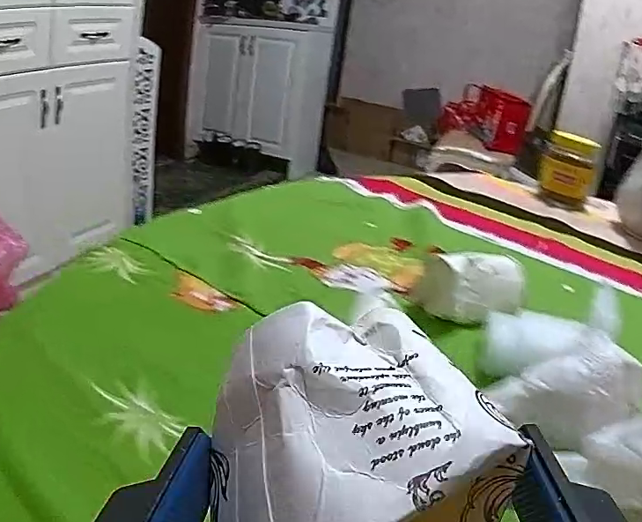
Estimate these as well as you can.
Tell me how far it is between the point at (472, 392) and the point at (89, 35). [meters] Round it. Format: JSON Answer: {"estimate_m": 1.95}
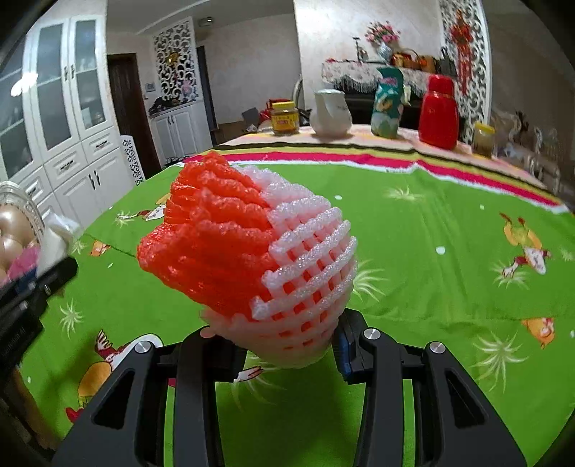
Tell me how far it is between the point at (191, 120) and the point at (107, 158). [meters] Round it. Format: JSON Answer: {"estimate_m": 1.62}
